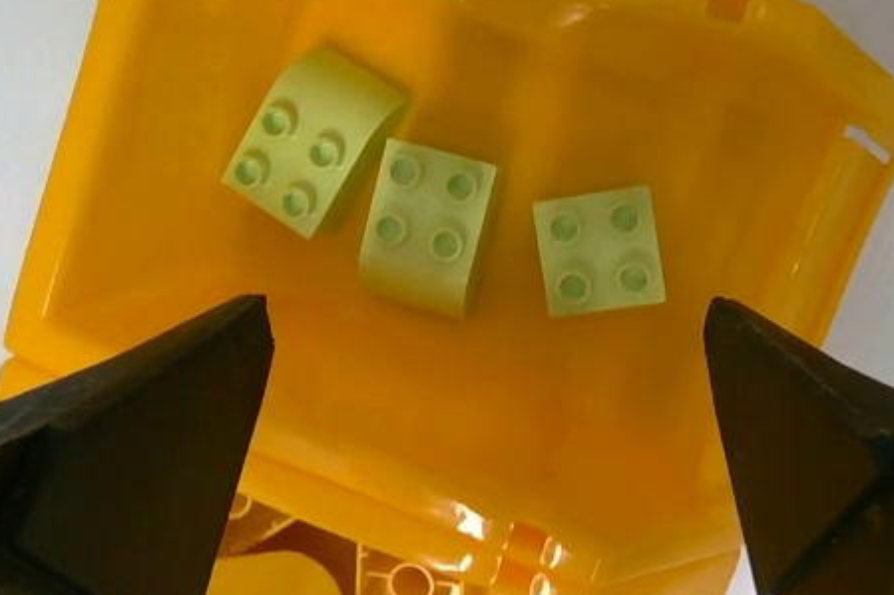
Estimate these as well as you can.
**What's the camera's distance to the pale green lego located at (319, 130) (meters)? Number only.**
0.215

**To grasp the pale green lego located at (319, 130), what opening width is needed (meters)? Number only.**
0.033

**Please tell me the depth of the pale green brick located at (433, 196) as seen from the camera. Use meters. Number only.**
0.214

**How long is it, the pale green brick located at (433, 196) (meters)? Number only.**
0.044

